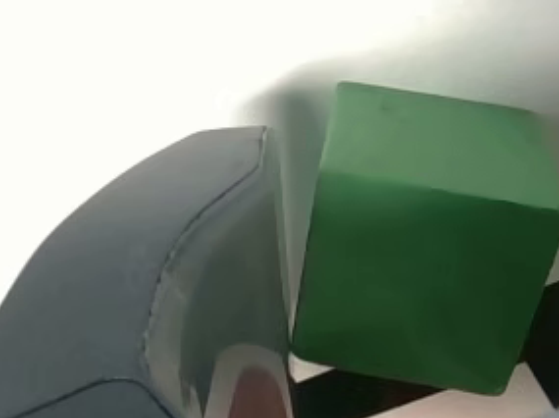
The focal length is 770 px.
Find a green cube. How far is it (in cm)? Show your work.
Position in the image: (428, 232)
Edges: (310, 220), (554, 261)
Apparent size = √((554 − 310)² + (261 − 220)²) = 247 px
True size ≈ 3.8 cm
Depth = focal length × true size ÷ apparent size = 770 × 3.8 ÷ 247 = 11.8 cm
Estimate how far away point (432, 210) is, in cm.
11.6
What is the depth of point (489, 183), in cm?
11.8
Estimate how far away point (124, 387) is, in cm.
7.5
